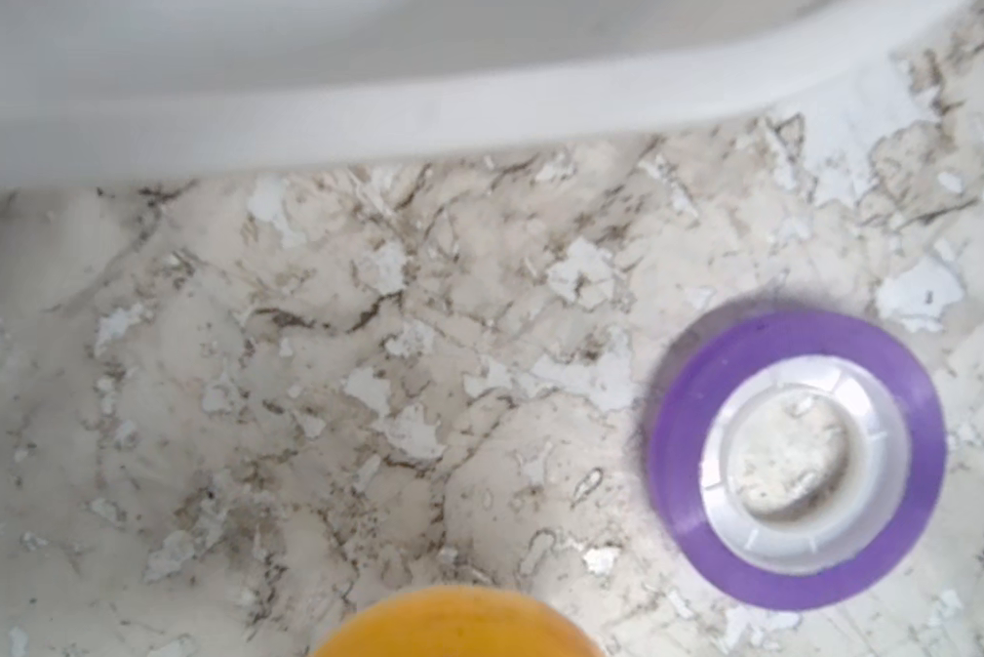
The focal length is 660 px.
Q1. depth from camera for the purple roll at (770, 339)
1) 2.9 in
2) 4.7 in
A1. 2

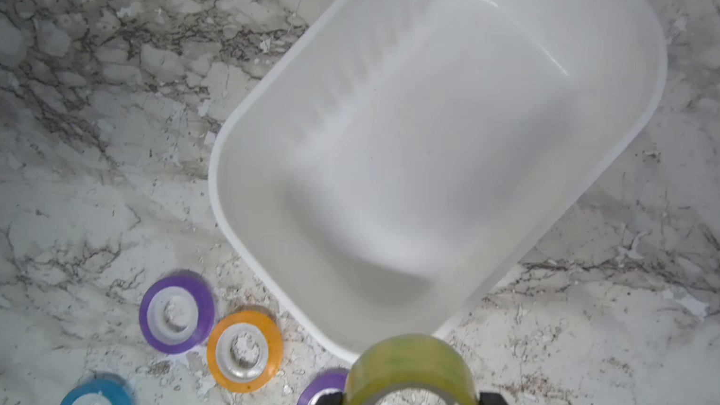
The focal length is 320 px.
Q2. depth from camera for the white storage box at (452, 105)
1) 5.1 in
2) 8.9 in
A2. 2

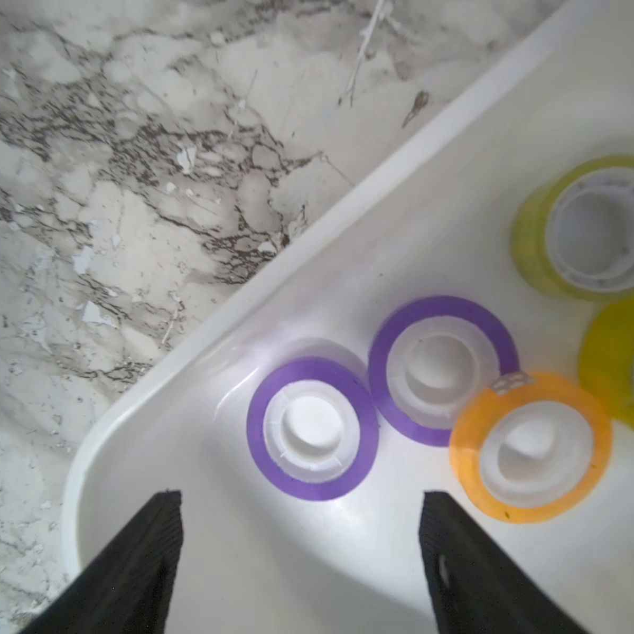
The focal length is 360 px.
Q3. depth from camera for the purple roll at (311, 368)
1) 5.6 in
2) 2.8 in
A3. 1

